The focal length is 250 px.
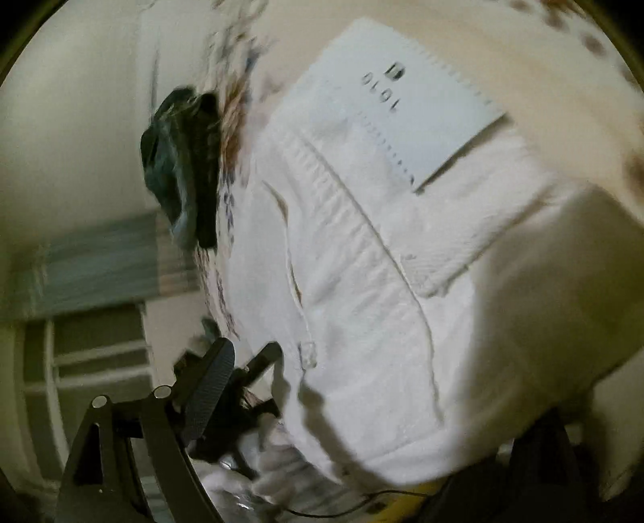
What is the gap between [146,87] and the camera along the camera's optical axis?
1.056 meters

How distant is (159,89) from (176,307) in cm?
166.3

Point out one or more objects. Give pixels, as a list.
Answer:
- paper tag (407, 105)
- window blind (93, 265)
- pants (362, 262)

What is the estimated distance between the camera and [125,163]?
144.3cm

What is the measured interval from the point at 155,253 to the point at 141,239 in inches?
8.67

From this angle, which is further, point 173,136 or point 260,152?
point 173,136

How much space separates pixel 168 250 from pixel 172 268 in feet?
0.601

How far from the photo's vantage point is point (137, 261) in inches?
66.67

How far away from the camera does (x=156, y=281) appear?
66.19 inches

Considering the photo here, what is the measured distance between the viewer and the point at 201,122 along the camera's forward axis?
0.390 meters

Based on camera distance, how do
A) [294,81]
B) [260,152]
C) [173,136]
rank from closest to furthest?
[294,81], [260,152], [173,136]

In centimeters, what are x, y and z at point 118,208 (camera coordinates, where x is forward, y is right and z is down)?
(173.0, -184.5, -58.7)

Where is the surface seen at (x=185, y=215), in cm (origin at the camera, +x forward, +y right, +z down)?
(52.5, -31.5, -13.4)

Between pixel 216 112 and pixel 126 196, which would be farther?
pixel 126 196

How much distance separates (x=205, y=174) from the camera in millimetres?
457

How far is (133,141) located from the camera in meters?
1.337

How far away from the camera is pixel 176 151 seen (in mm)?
396

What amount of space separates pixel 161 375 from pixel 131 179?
5.269ft
